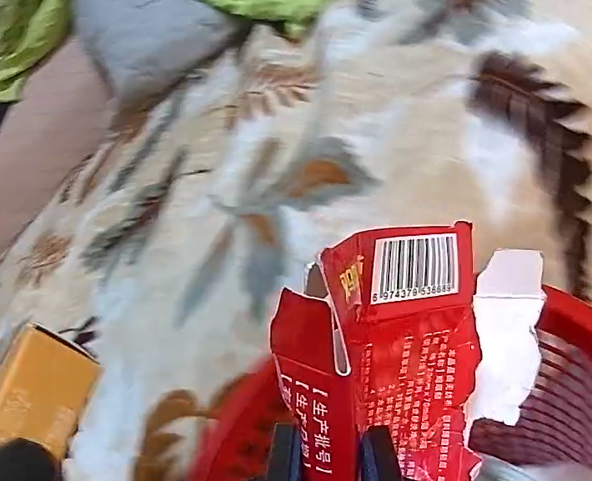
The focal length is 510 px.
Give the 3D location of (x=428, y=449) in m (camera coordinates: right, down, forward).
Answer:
(0.038, 0.059, 0.133)

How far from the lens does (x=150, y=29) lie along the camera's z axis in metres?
0.67

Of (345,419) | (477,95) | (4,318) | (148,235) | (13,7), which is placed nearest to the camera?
(345,419)

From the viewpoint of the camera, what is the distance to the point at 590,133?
0.26 m

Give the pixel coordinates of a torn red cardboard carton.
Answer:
[383,348]

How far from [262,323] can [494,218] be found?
13.7cm

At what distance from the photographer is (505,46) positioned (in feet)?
1.03

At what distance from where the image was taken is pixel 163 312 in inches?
12.98

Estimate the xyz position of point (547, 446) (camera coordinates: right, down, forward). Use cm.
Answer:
(11.0, 8.8, 19.2)

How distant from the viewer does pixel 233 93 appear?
21.78 inches

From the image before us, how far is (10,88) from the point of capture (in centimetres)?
79.7

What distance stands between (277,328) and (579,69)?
0.28 metres

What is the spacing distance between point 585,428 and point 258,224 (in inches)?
8.98

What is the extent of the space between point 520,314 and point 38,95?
88.2 centimetres

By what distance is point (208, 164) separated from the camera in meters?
0.46

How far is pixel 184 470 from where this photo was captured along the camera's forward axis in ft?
0.81

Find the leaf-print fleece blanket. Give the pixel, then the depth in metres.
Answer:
(416, 132), 0.307 metres

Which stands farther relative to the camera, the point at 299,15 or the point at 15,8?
the point at 15,8

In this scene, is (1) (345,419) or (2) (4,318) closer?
(1) (345,419)
